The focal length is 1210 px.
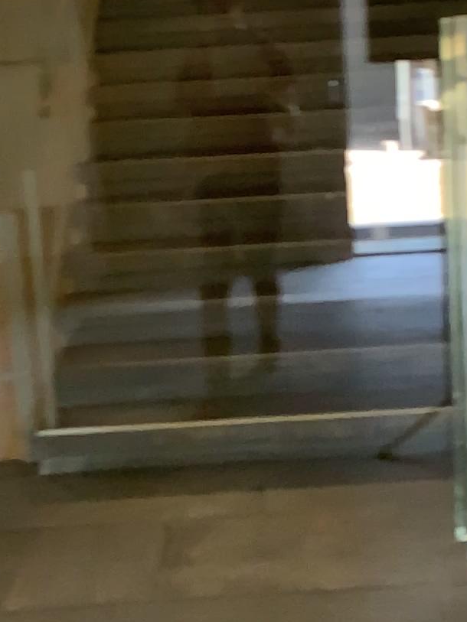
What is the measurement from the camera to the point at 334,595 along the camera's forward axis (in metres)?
3.36

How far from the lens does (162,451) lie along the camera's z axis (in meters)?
4.35

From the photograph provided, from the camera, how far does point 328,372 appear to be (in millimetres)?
4657

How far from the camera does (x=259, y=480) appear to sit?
4.24 meters
